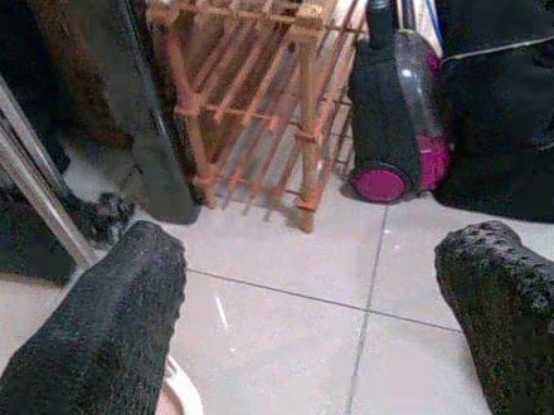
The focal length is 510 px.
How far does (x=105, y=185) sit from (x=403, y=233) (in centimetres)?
61.5

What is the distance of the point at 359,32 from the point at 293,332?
51.7 centimetres

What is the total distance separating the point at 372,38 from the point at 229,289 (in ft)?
1.593

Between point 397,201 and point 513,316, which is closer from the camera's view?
point 513,316

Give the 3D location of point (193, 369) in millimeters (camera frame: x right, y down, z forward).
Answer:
(-136, 261, 811)

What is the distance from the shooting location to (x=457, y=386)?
77.1 centimetres

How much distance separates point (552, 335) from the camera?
0.224 feet

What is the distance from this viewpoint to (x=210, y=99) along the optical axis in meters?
0.845

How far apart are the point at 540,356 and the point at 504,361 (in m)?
0.011

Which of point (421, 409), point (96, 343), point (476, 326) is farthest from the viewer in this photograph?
point (421, 409)

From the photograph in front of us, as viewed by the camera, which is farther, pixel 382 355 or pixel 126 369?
pixel 382 355

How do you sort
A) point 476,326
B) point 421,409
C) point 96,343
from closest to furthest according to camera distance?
point 96,343
point 476,326
point 421,409

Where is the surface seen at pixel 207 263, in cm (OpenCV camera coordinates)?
(-12.9, 10.2, 91.9)

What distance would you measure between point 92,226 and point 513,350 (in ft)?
3.071

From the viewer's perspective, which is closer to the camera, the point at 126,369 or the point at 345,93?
the point at 126,369

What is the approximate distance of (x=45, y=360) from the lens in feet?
0.203

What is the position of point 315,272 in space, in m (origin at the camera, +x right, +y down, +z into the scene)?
(0.067, 0.115, 0.894)

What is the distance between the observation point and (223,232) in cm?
95.7

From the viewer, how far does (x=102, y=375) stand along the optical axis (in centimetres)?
6.4

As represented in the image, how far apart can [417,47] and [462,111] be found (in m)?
0.131

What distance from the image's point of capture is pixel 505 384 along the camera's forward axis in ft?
0.266

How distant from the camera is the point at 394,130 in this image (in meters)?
0.854

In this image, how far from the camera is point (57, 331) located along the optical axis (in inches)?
2.60
